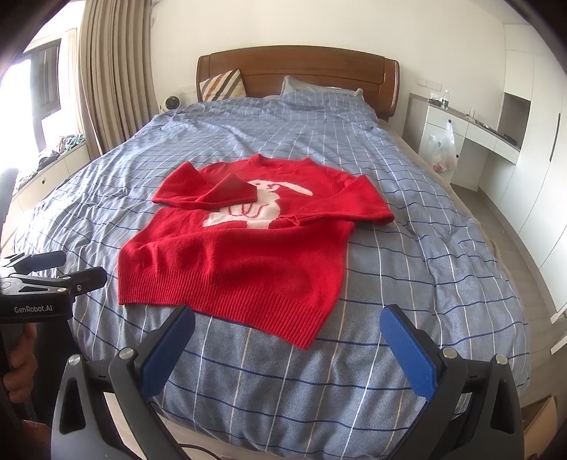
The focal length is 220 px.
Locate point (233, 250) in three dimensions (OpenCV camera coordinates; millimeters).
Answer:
(-66, 9, 264)

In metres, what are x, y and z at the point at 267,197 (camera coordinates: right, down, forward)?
(-0.036, -0.084, 0.402)

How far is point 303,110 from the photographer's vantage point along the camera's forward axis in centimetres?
115.0

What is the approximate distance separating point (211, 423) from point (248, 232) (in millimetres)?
253

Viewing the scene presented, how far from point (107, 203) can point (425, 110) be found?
1932 millimetres

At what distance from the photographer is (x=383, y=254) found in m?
0.304

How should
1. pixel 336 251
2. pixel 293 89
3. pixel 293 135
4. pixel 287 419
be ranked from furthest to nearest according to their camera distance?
pixel 293 89 → pixel 293 135 → pixel 336 251 → pixel 287 419

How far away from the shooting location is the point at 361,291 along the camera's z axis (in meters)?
0.259

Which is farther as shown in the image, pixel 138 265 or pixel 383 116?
pixel 383 116

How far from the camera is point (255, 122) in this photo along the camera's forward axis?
3.180 ft

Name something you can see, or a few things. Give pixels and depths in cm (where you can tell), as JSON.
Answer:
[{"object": "wooden headboard", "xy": [297, 70], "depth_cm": 138.8}, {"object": "white built-in desk", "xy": [471, 131]}, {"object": "wide bed", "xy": [407, 247], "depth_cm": 32.1}, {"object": "plastic bag", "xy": [441, 148], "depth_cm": 124.9}, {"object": "striped cushion", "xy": [223, 86], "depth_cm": 147.1}, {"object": "pillow", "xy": [319, 90], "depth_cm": 136.7}]

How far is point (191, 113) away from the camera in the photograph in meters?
1.096

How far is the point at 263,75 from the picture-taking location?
1448 mm

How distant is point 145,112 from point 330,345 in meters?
2.756

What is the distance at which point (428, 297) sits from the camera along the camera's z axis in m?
0.253

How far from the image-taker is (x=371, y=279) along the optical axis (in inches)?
10.79

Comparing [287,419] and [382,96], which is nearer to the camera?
[287,419]

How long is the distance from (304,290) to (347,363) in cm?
10.0
